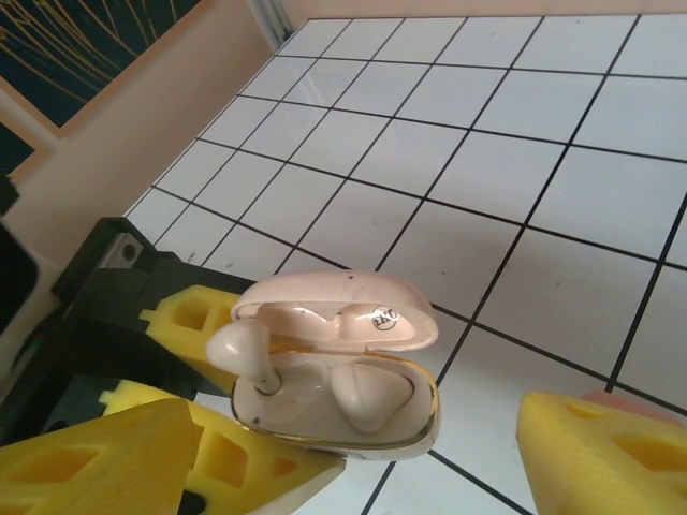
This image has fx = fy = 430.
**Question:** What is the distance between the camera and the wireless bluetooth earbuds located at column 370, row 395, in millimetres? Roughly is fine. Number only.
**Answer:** 97

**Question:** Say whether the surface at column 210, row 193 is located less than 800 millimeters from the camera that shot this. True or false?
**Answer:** true

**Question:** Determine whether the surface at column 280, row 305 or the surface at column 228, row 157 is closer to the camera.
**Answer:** surface at column 280, row 305

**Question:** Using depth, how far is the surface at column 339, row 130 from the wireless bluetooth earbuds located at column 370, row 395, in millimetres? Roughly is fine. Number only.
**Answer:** 475

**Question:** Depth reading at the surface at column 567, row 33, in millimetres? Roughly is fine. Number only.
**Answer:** 476

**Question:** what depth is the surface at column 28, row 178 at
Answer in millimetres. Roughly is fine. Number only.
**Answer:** 568

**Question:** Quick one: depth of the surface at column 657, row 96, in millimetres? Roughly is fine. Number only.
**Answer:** 386

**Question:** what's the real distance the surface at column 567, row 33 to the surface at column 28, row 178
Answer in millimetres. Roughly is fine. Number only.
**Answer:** 702

